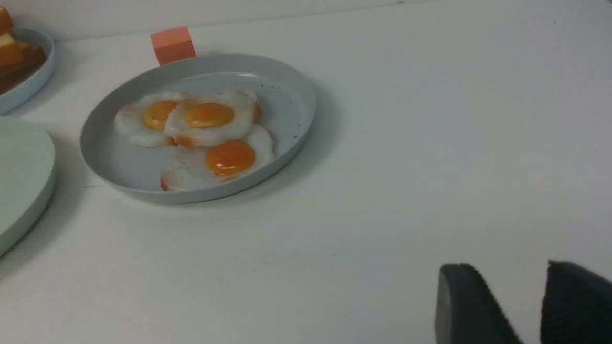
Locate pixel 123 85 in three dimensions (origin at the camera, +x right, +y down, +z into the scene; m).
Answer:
(-0.156, -0.074, 0.417)

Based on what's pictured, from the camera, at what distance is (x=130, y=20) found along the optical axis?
1.807 feet

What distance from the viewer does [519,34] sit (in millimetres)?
467

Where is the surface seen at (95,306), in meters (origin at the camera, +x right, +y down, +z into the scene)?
(-0.121, 0.078, 0.278)

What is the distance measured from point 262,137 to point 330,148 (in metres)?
0.05

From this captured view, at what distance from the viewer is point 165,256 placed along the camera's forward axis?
0.30 m

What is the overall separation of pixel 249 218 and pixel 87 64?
293 mm

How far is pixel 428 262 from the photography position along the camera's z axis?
279 millimetres

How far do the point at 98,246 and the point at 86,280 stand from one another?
2.7 cm

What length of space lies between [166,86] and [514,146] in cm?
29.8

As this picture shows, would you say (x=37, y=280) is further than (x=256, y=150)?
No

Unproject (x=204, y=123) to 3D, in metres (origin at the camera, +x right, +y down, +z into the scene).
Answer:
(-0.080, -0.038, 0.380)

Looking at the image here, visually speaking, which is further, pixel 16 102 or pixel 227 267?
pixel 16 102

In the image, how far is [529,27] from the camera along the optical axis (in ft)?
1.56

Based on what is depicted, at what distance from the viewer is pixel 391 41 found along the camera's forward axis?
0.48 meters

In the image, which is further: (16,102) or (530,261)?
(16,102)

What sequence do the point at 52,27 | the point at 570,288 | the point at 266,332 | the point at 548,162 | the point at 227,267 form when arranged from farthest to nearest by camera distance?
the point at 52,27, the point at 548,162, the point at 227,267, the point at 266,332, the point at 570,288

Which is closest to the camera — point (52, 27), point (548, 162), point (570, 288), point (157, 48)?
point (570, 288)

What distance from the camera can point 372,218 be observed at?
1.012 feet

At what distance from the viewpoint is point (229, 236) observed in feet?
1.01

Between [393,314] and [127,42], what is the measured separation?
420 mm

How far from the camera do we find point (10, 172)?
1.214ft

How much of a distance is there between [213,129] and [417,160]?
15.8cm
